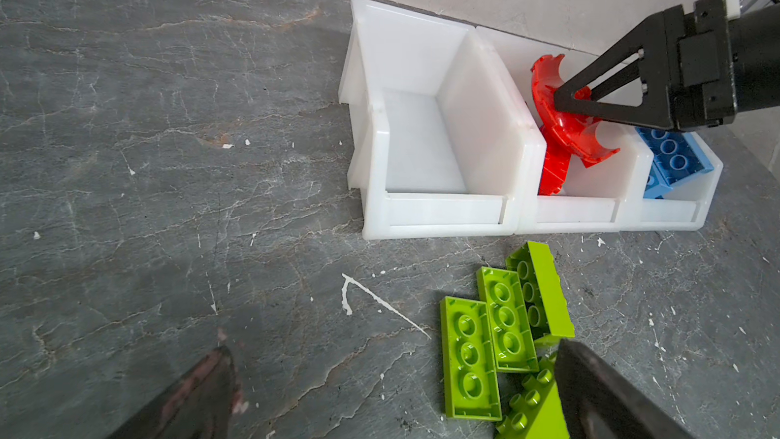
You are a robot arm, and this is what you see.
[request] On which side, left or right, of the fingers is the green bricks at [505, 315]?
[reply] right
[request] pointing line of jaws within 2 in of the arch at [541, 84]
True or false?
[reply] false
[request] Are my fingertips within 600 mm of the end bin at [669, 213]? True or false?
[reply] true
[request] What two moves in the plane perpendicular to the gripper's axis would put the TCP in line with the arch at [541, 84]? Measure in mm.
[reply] 121 mm to the right, then 31 mm up
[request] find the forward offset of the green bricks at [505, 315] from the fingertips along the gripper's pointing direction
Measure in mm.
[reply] 107 mm
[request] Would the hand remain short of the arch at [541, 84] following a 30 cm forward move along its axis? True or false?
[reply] false
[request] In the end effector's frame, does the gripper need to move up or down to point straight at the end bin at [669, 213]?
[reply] down
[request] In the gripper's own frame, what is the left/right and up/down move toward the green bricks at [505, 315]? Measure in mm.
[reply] 76 mm to the right, then 96 mm down
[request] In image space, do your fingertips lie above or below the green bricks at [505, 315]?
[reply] below
